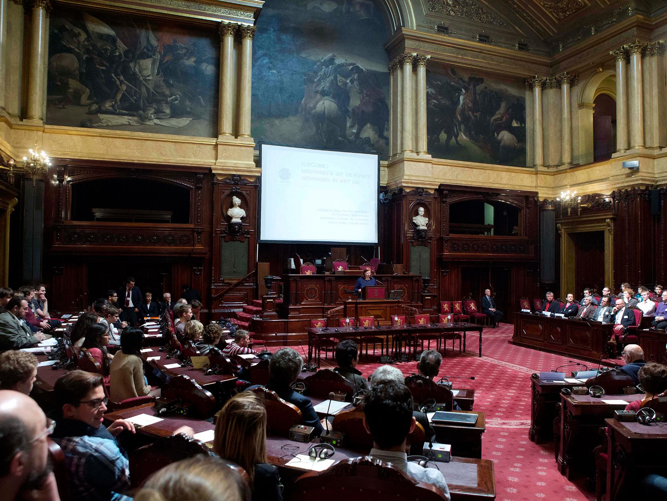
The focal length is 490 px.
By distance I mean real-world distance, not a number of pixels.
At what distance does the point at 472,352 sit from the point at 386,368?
7930 mm

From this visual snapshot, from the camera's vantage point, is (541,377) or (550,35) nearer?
(541,377)

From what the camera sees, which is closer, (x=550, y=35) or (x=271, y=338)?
(x=271, y=338)

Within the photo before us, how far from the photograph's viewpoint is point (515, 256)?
16297 millimetres

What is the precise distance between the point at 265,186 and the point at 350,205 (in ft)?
8.77

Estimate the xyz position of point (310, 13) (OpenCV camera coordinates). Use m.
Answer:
(-0.75, -7.78, 16.04)

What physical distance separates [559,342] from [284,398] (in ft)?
30.1

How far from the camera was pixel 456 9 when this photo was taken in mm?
16670

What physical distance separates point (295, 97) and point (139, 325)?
9027 millimetres

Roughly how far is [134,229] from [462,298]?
35.2ft

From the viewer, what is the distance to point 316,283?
40.0 feet

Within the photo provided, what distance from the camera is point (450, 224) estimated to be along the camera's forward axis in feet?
55.7

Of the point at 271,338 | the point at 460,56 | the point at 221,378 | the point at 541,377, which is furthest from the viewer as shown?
the point at 460,56

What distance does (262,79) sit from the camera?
50.6 ft

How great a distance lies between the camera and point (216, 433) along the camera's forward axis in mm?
2075

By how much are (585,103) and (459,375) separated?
502 inches

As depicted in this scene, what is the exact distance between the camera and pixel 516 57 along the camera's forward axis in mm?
17008

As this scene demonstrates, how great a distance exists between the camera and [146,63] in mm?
13878

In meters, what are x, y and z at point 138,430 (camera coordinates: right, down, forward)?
(-1.19, 1.10, 3.01)

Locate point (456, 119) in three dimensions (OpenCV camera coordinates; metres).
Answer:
(4.22, -4.51, 16.69)

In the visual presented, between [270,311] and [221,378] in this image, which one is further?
[270,311]

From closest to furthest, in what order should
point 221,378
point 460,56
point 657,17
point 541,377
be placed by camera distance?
point 221,378 < point 541,377 < point 657,17 < point 460,56

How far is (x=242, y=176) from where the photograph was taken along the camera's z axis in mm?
14073
